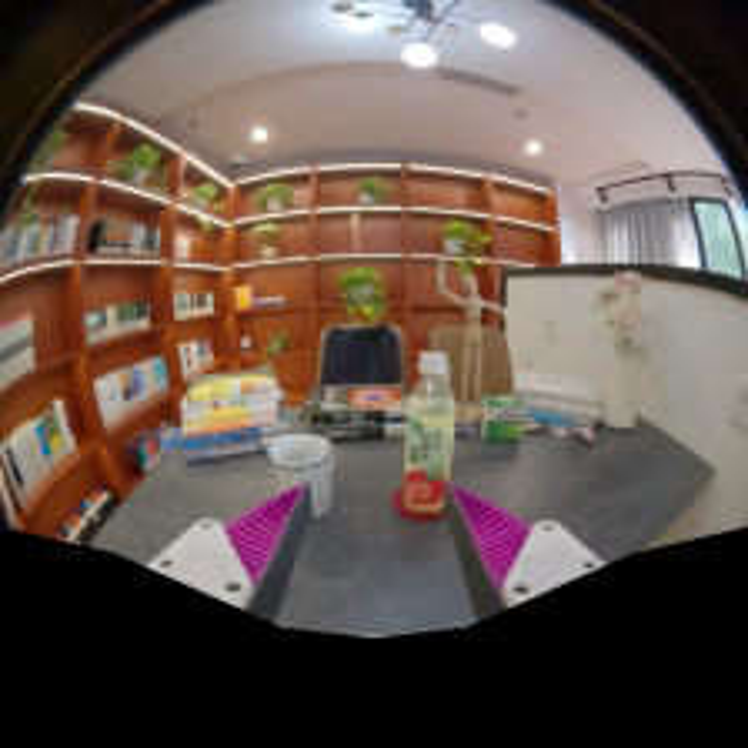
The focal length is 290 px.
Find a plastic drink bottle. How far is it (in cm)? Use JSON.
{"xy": [429, 439], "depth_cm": 31.6}
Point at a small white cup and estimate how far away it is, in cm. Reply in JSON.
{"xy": [315, 469], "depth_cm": 33.5}
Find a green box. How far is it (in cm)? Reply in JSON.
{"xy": [502, 415], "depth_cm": 52.1}
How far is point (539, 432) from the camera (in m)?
0.552
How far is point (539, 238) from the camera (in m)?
2.401
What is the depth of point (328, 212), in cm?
226.6
